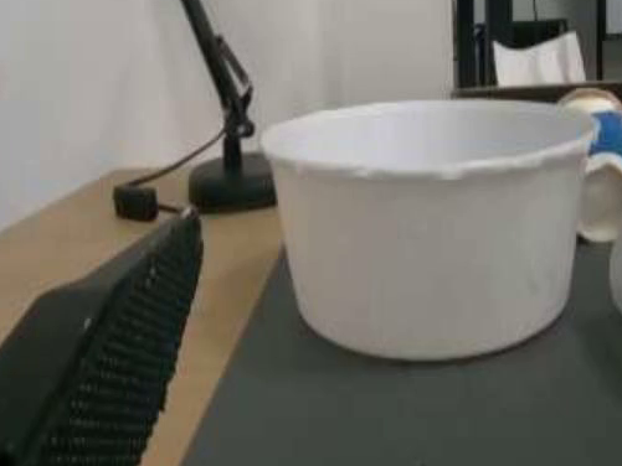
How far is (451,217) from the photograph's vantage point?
293 mm

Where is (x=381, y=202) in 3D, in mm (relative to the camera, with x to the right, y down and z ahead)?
(36, -11, 299)

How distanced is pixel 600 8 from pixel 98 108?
215.8cm

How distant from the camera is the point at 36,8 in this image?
87.3 centimetres

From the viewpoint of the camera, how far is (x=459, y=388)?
0.991 ft

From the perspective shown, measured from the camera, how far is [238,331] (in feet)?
1.295

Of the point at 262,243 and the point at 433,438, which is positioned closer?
the point at 433,438

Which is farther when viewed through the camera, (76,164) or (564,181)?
(76,164)

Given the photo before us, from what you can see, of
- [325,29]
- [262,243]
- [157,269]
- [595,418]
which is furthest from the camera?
[325,29]

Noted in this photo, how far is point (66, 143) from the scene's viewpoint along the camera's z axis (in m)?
0.909

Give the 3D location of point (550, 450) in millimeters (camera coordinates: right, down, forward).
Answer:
(102, 70, 251)

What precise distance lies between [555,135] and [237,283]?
24.9 cm

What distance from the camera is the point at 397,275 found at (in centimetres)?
31.1

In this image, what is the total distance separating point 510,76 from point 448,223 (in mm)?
510

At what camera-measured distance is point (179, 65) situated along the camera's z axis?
2.823 feet

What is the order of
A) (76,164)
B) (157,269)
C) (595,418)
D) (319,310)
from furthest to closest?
(76,164)
(319,310)
(595,418)
(157,269)

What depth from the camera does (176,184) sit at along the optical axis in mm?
772

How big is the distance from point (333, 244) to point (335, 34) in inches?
21.02

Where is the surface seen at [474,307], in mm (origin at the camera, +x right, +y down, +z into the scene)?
(87, 30, 312)

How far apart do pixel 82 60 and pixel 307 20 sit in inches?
12.58

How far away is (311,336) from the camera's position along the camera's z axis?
37.1 centimetres

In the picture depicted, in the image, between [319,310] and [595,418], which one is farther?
[319,310]

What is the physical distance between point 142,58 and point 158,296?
811 millimetres
